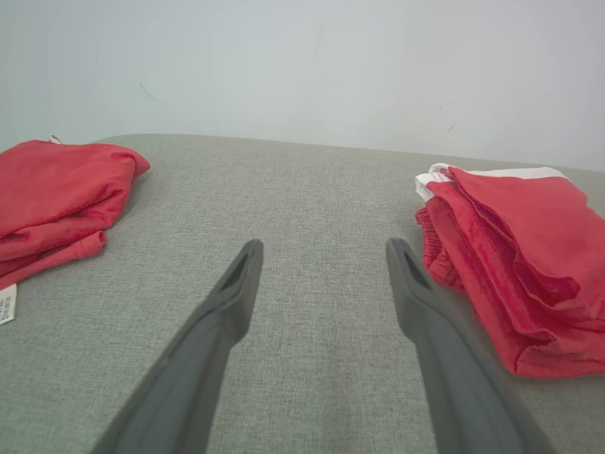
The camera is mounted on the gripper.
Query: Could you estimate how far the point at <559, 287> is from the camera (m)? No need to be exact.
Result: 0.15 m
Query: Tell me: the point at <7, 279> or the point at <590, 16>, which is nearer the camera?
Result: the point at <7, 279>
Query: From where the camera sits, does the point at <169, 372> lie nearer than the point at <488, 98>?
Result: yes
